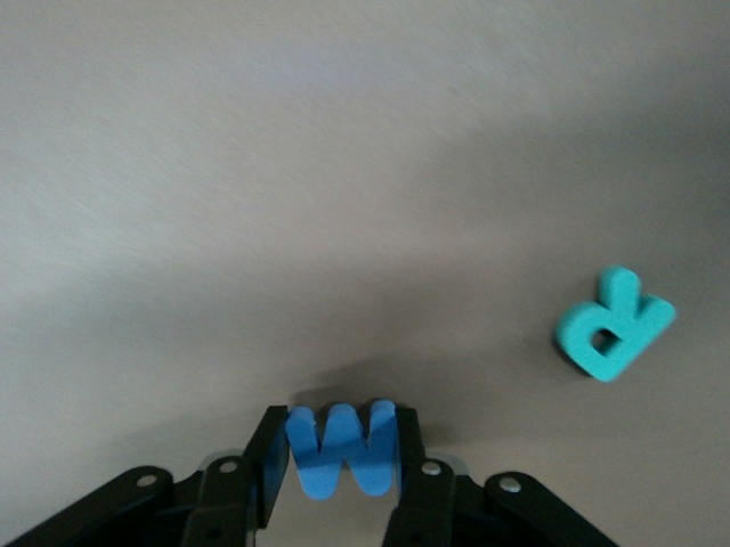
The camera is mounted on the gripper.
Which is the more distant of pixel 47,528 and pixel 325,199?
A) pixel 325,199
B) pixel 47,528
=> A
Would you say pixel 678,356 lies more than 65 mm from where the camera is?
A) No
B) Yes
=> B
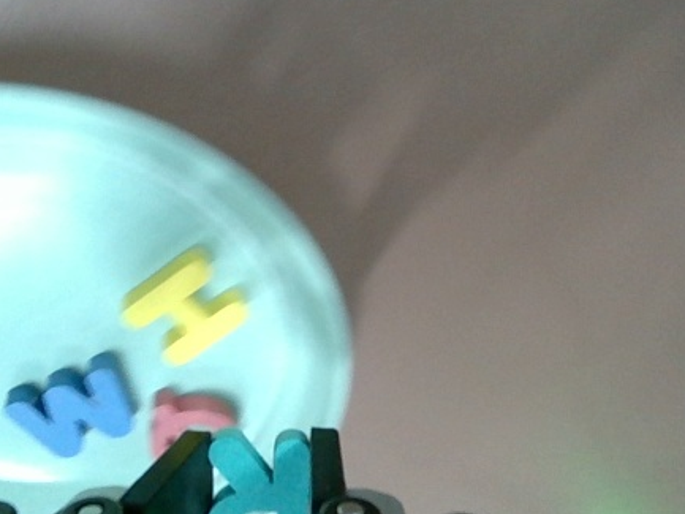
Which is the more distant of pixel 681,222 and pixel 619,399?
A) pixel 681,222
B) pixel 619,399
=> B
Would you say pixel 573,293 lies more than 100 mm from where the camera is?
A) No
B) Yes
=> B
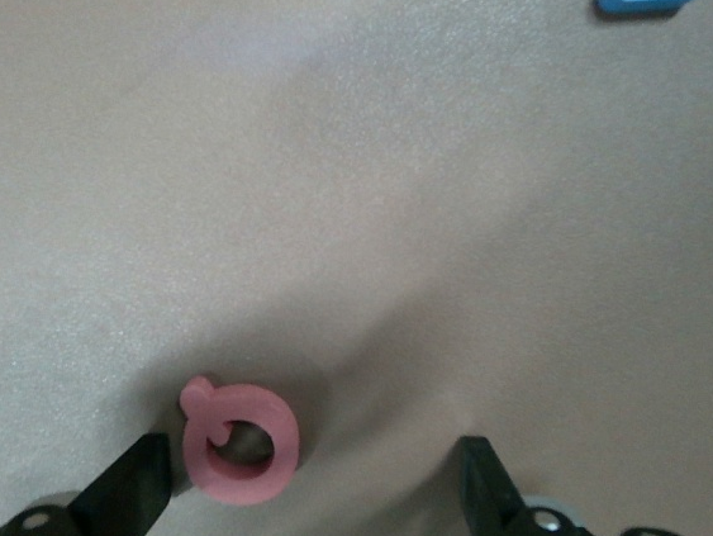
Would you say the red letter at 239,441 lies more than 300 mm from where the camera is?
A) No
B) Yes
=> A
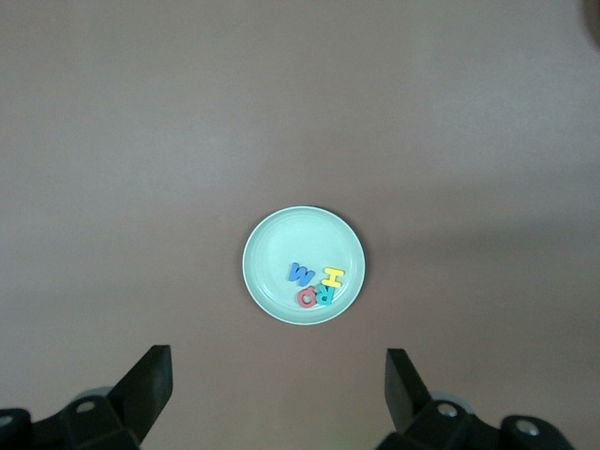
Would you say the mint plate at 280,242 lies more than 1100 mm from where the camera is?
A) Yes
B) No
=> B
